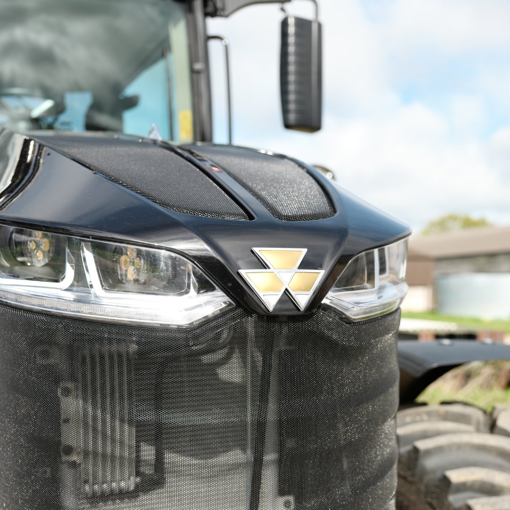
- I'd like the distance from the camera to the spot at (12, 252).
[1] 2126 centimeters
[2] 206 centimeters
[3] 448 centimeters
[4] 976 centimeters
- 2
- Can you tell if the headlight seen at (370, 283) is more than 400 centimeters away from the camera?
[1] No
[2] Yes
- 1
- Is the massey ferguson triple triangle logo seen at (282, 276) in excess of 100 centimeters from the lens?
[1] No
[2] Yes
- 2
